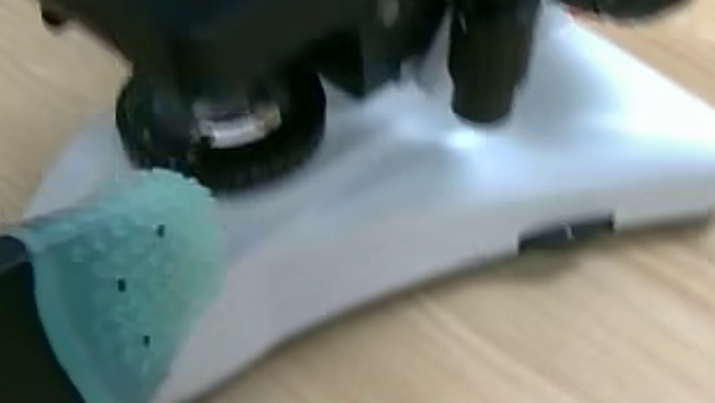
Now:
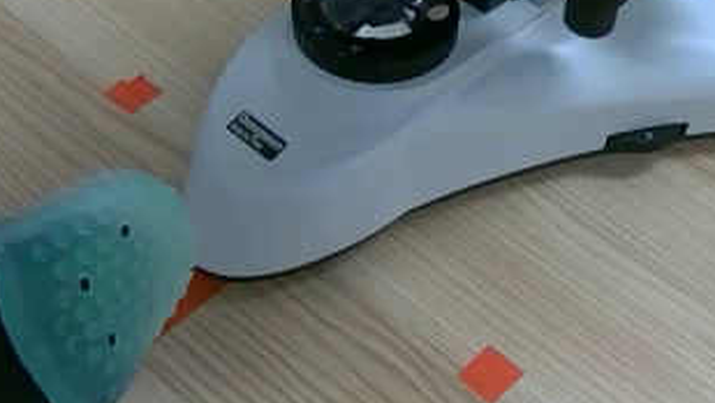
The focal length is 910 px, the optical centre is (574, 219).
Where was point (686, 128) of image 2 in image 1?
[612, 220]
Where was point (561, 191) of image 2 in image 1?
[468, 304]
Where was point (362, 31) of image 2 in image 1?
[201, 134]
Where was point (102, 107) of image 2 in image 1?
out of view
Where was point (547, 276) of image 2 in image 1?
out of view
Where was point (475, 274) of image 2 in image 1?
out of view
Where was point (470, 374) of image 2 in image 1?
out of view
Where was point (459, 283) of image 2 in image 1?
out of view
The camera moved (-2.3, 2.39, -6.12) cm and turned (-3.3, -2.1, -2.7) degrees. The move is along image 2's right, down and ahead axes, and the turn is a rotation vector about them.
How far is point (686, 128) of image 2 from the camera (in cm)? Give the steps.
Match in image 1: (612, 220)
Lens distortion: small
With the camera's turn undone = (612, 220) rotated by (3.3, 2.1, 2.7) degrees = (647, 170)
Disparity in y = 170 − 128 = 42 px
Pixels from centre = 170 − 219 = -49 px
Depth = (focal length × move down − pixels from centre × move ahead) ÷ disparity = (910 × 2.39 − (-49) × (-6.12)) ÷ 42 = (2174.9 − 299.88) ÷ 42 = 1875.02 ÷ 42 = 44.6 cm
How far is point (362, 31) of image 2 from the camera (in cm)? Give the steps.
Match in image 1: (201, 134)
Lens distortion: small
With the camera's turn undone = (201, 134) rotated by (3.3, 2.1, 2.7) degrees = (242, 66)
Disparity in x = 242 − 362 = -120 px
Pixels from centre = 242 − 574 = -332 px
Depth = (focal length × move right − pixels from centre × move ahead) ÷ disparity = (910 × (-2.3) − (-332) × (-6.12)) ÷ (-120) = (-2093 − 2031.84) ÷ (-120) = -4124.84 ÷ (-120) = 34.4 cm
